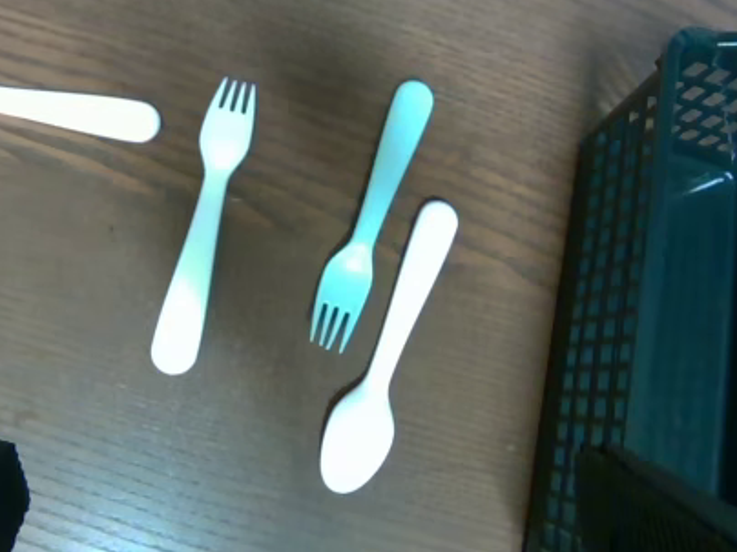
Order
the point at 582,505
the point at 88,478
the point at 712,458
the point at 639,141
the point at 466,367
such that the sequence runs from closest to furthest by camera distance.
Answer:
the point at 582,505, the point at 88,478, the point at 639,141, the point at 466,367, the point at 712,458

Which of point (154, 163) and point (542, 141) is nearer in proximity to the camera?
point (154, 163)

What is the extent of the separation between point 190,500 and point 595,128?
30.9cm

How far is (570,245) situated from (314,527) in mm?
203

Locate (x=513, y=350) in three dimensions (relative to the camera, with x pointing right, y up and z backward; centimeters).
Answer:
(7.6, -4.0, -33.2)

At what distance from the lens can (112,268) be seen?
11.17 inches

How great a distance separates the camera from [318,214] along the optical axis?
31.6 centimetres

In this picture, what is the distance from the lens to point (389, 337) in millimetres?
313

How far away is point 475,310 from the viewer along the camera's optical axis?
33.0cm

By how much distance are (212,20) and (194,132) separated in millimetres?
68

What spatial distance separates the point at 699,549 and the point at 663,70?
0.869 ft

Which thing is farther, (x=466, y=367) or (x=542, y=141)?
(x=542, y=141)

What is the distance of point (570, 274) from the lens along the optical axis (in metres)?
0.335

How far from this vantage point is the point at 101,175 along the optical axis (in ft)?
0.951

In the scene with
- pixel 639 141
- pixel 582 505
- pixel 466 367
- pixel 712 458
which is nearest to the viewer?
pixel 582 505

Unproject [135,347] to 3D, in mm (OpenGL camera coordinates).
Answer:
(-115, -35, -281)

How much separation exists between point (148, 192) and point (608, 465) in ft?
0.861

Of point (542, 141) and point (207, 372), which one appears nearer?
point (207, 372)

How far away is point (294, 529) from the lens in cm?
28.6

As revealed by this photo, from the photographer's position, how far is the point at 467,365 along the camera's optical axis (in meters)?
0.323

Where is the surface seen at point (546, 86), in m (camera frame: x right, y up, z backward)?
(0.105, 0.114, -0.367)

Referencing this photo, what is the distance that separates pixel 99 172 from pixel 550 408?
10.34 inches

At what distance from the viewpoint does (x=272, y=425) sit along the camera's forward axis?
292 millimetres
